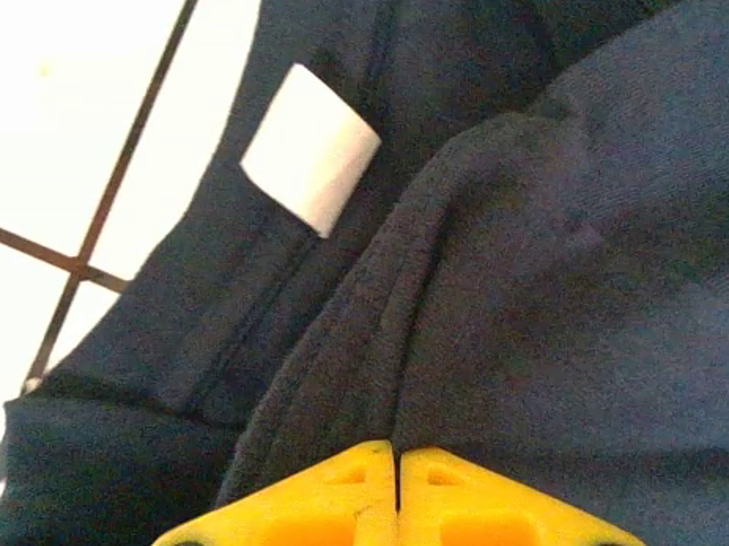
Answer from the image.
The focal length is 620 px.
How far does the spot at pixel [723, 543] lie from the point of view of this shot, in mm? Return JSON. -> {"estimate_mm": 120}
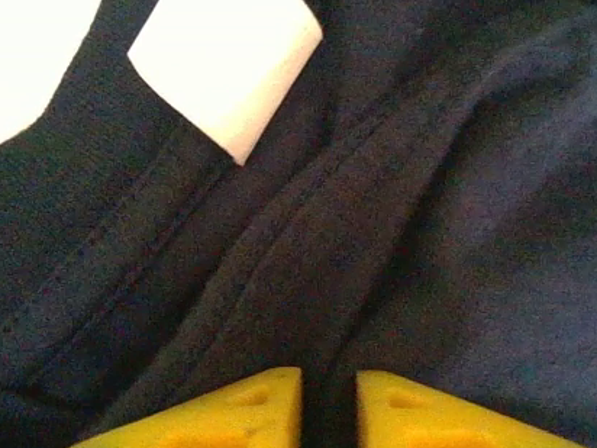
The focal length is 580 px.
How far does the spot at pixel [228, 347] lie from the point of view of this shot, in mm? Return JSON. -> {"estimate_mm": 94}
